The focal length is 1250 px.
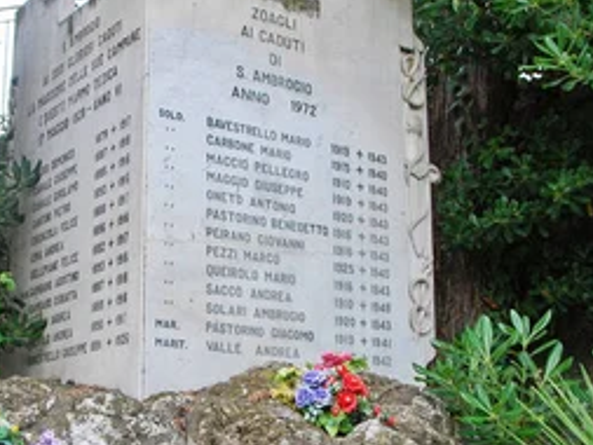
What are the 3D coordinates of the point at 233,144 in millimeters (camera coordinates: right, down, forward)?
(-297, -366, 5848)

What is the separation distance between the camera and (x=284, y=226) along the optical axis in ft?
19.4

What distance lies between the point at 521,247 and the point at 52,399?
144 inches

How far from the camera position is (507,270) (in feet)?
25.7

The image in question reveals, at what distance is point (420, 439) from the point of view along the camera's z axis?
499 cm

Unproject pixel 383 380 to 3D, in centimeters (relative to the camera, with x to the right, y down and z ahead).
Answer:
(38, 69, 546)

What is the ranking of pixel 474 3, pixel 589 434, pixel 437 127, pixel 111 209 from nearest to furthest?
pixel 589 434 < pixel 111 209 < pixel 474 3 < pixel 437 127

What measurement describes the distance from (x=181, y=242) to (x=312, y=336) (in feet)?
2.66

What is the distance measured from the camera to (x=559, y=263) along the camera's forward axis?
7.82m

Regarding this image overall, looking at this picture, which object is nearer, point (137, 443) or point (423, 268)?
point (137, 443)

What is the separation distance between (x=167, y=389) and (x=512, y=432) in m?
1.47

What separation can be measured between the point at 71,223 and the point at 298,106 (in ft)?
4.15

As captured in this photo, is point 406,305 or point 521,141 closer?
point 406,305

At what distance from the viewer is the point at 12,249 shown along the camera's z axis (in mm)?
6726

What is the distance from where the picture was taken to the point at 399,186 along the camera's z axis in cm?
648

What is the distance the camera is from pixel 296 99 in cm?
618

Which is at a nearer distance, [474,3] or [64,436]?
[64,436]

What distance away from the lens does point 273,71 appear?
6129 millimetres

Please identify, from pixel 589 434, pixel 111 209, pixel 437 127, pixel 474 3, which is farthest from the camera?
pixel 437 127

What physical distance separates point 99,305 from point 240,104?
1162 millimetres

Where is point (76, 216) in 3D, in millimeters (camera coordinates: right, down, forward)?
(-1087, -29, 6111)

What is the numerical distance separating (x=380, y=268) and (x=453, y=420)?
114 centimetres

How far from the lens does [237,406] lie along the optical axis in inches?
195
